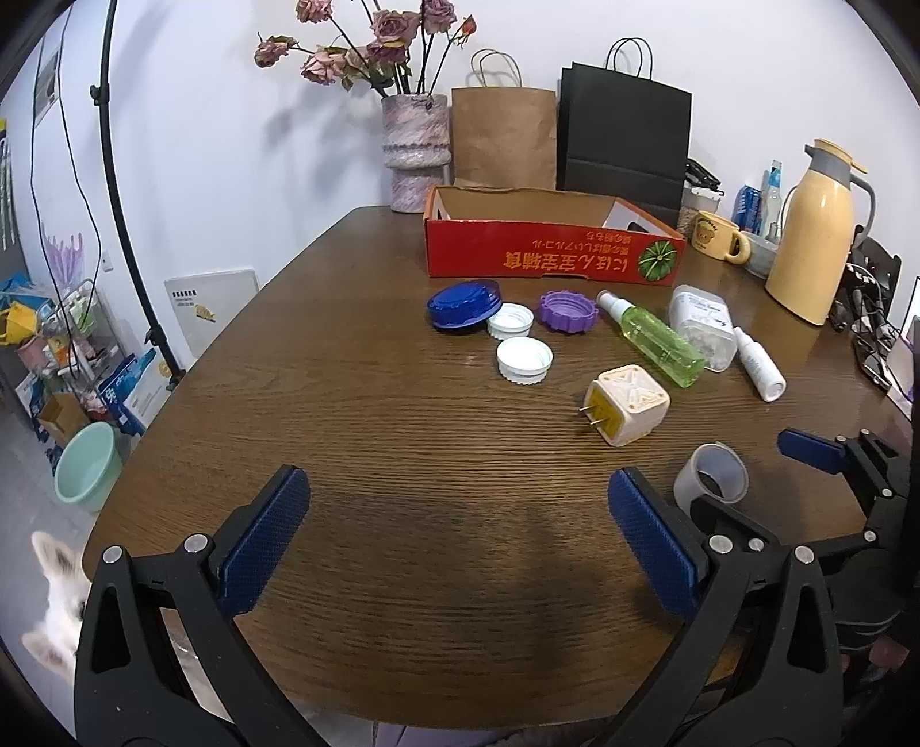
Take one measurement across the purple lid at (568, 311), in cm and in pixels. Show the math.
True size ≈ 5.2 cm
Edge pixels: (539, 305), (596, 318)
Apparent size = √((596 - 539)² + (318 - 305)²) = 58 px
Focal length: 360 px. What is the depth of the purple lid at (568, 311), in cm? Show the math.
Distance from the camera = focal length × true size / apparent size = 360 × 5.2 / 58 = 32.3 cm
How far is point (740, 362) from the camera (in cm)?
27.7
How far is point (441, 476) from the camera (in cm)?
19.5
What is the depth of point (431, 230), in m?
0.358
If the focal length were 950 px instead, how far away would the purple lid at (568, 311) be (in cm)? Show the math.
Distance from the camera = focal length × true size / apparent size = 950 × 5.2 / 58 = 85.2 cm
